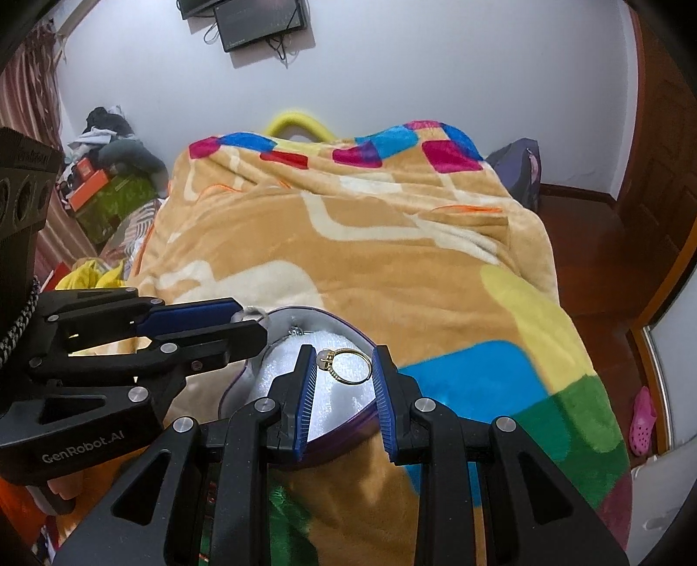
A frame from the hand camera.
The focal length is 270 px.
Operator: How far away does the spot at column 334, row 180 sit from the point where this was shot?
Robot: 484 mm
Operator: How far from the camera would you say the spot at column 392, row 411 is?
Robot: 77 mm
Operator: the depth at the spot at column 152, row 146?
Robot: 1216 mm
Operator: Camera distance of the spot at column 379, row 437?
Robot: 136 mm
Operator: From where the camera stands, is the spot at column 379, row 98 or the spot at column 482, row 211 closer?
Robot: the spot at column 482, row 211
